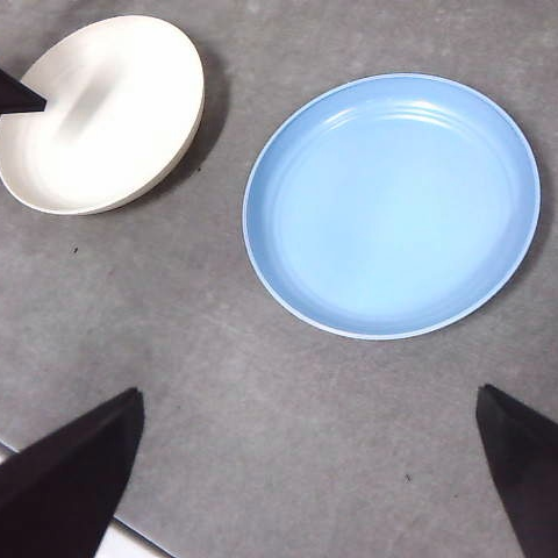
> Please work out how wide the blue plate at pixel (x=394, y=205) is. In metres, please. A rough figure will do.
0.20
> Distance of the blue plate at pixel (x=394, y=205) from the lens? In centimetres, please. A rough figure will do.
38
